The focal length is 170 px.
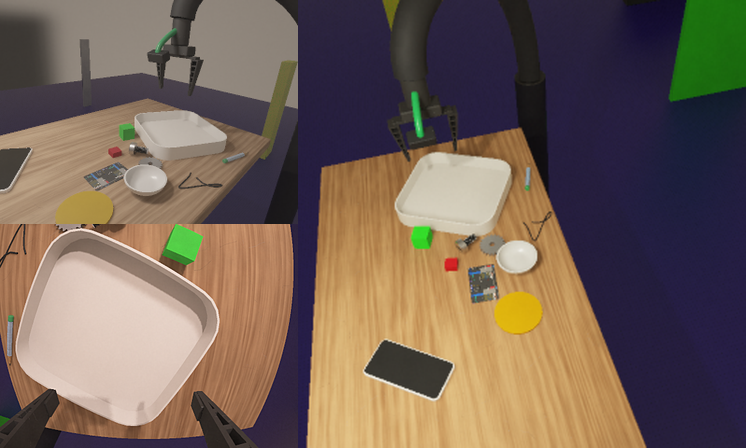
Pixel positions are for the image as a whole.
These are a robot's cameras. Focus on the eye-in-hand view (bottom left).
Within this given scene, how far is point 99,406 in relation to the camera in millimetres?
226

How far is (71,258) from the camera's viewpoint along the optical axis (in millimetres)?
184

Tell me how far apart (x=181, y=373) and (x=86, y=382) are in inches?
5.53

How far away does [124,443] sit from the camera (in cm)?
148.2

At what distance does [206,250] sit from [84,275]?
16.5 cm

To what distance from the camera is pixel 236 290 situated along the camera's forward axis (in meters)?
0.212

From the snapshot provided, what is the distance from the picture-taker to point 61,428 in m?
0.262

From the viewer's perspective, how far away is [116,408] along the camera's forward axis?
242mm

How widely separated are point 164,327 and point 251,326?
143 millimetres

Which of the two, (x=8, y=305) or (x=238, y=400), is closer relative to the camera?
(x=8, y=305)

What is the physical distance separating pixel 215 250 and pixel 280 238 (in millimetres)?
149

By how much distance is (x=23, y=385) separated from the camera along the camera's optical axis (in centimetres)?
23.1

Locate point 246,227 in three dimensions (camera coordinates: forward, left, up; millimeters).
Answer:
(186, -152, 166)

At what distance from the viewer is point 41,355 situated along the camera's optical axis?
0.707ft

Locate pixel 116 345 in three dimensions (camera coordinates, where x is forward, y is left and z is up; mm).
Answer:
(219, 43, -13)
